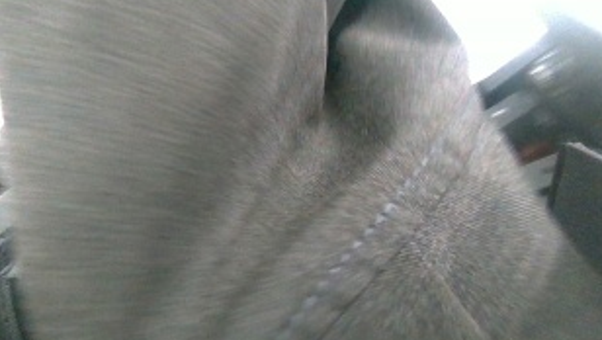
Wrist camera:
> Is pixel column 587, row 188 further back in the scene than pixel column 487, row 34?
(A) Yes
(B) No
(B)
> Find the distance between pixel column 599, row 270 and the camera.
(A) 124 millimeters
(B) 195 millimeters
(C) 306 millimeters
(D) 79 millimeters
(D)
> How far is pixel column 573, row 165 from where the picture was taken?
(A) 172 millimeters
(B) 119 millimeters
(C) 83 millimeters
(C)
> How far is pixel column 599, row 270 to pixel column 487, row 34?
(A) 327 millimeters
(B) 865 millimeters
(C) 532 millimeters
(A)
